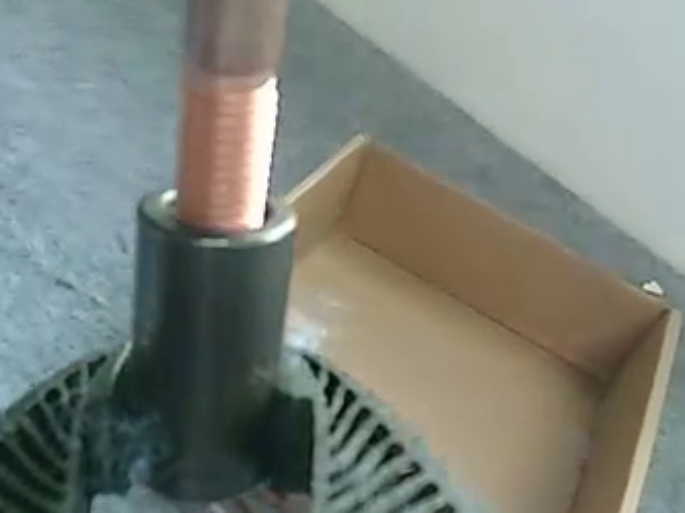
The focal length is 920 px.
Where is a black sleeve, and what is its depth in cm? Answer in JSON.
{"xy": [214, 336], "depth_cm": 10.4}
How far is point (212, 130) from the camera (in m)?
0.097
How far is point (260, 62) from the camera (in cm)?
9.4
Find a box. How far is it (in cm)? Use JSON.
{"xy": [611, 375], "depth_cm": 39.4}
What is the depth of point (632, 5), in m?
0.483
